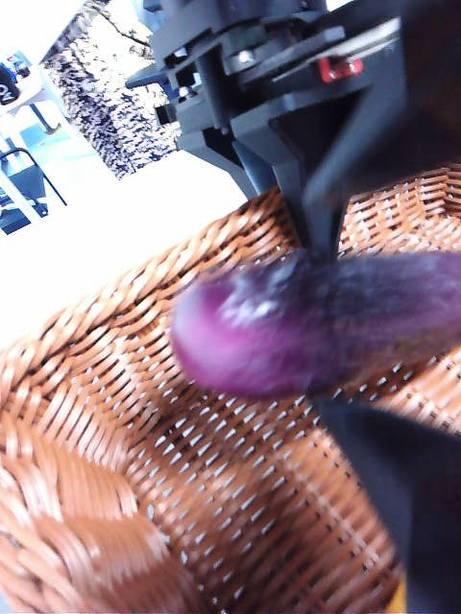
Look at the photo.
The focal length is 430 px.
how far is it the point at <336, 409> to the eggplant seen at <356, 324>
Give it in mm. 28
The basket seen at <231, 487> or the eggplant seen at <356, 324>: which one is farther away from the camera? basket
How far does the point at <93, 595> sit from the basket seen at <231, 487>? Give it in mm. 88
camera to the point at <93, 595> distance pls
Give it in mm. 142
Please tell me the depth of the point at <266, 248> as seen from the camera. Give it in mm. 202
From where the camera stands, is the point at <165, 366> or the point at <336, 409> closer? point at <336, 409>
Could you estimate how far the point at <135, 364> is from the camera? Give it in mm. 214
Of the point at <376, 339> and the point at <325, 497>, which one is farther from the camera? point at <325, 497>
